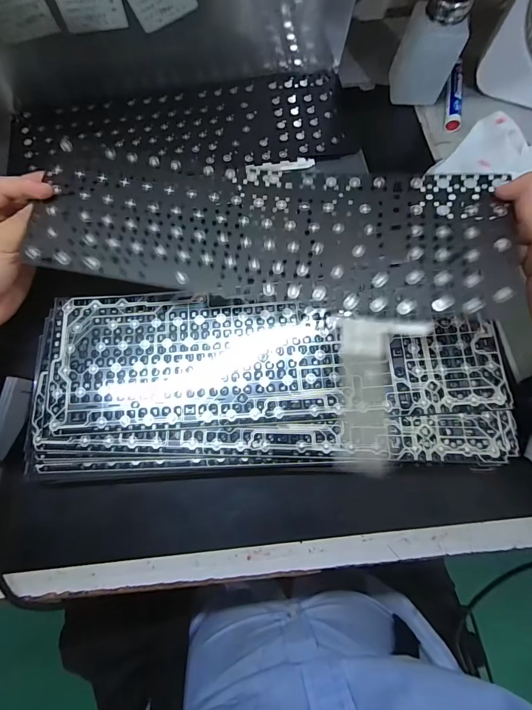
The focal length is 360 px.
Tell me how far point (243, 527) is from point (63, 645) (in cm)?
39.9

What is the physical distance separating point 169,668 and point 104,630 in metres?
0.097

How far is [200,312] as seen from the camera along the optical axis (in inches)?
12.12

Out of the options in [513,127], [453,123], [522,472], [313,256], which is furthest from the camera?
[453,123]

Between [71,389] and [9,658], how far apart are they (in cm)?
51.5

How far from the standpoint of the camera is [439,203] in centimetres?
27.8

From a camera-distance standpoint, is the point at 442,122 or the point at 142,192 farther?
the point at 442,122

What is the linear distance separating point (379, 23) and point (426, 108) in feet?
0.542

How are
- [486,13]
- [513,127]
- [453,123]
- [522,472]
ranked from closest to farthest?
[522,472]
[513,127]
[453,123]
[486,13]

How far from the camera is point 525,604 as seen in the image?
115.6 centimetres

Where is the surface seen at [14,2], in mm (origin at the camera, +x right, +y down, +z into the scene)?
(-238, -334, 303)

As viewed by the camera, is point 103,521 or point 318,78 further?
point 318,78

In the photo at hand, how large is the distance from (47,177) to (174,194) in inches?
4.22

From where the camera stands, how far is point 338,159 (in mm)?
395

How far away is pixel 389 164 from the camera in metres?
0.401

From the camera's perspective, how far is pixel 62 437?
0.912 ft

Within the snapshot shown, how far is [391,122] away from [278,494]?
429 mm

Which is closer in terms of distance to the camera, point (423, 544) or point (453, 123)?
point (423, 544)

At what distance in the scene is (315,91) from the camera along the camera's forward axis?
0.417m

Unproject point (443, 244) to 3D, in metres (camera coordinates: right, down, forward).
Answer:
(0.129, -0.082, 0.270)

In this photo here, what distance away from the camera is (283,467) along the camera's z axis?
11.29 inches

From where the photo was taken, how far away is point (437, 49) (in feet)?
1.240

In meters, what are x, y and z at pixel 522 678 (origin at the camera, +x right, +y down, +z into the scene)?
(0.719, 0.910, 1.135)
